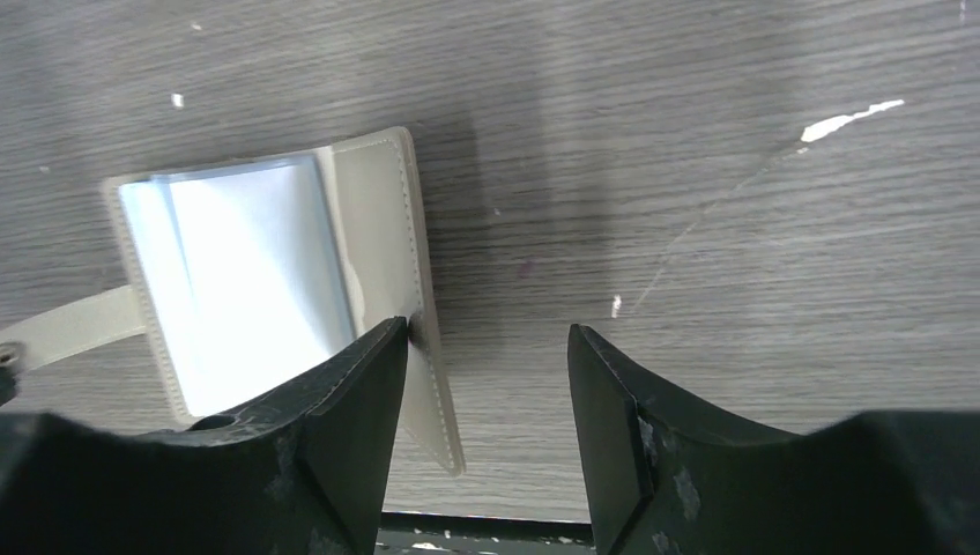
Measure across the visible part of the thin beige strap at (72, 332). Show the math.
True span ≈ 1.9 cm
Opposite edges: (63, 306), (79, 353)
Apparent span = √((79 − 63)² + (353 − 306)²) = 50 px
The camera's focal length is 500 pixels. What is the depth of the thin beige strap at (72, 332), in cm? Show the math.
Depth = focal length × true span ÷ apparent span = 500 × 1.9 ÷ 50 = 19.0 cm
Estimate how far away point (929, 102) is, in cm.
14.2
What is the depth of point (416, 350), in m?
0.162
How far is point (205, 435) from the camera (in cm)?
6.5
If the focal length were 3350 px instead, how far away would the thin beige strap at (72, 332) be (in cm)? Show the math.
Depth = focal length × true span ÷ apparent span = 3350 × 1.9 ÷ 50 = 127.3 cm
